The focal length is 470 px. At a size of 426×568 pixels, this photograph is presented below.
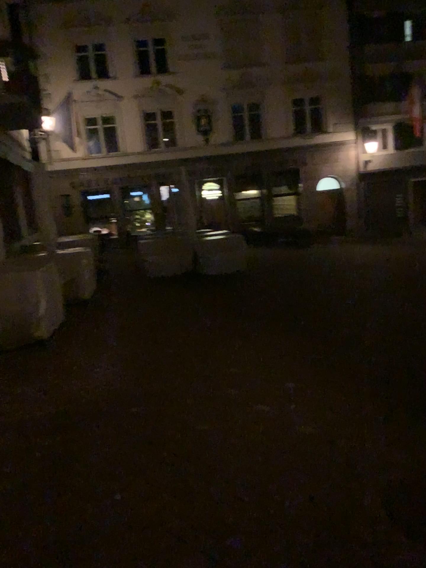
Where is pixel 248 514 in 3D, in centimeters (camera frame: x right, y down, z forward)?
(19, 122, 243)

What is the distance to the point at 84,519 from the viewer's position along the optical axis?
242 cm

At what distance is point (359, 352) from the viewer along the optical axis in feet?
15.9

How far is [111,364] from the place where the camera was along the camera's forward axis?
4.78 meters

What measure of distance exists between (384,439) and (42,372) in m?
3.11

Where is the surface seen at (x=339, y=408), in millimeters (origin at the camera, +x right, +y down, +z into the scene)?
(989, 1012, 3660)

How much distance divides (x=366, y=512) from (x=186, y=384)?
2.10 meters

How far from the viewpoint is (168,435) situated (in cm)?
328

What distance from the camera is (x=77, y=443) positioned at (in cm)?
319

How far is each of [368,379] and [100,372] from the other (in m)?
2.49

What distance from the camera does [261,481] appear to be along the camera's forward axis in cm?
271

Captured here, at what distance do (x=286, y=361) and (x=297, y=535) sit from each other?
8.30ft

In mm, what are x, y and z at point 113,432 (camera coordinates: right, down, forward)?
(-697, 1092, 3326)

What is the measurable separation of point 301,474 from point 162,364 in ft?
7.45

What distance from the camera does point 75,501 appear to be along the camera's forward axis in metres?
2.57

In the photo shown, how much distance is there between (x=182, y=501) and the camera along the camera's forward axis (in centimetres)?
255

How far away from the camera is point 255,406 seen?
3740mm
